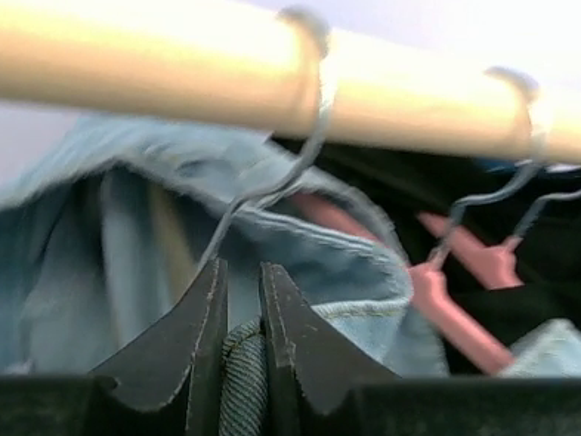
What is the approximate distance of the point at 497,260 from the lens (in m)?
0.278

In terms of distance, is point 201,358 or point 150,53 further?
point 150,53

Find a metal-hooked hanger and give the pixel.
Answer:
[325, 104]

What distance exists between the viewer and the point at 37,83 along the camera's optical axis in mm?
101

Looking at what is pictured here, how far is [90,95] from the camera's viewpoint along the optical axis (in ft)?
0.356

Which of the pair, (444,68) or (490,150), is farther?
(490,150)

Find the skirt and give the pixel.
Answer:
(62, 246)

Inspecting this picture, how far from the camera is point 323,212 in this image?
241 mm

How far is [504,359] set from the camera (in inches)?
8.95

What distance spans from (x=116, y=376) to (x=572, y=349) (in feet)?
0.587

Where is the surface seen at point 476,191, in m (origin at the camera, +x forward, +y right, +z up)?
(0.291, 0.092, 0.013)

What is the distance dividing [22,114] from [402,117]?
1.307 ft

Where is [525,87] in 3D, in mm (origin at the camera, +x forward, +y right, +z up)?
(194, 78, 43)

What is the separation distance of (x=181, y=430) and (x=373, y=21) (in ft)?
1.445

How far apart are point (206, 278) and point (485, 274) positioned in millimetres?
185

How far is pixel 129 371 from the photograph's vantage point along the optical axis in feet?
0.262

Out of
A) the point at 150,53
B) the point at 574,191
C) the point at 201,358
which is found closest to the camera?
the point at 201,358

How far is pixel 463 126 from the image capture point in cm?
17.6

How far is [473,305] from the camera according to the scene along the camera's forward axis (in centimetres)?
25.8
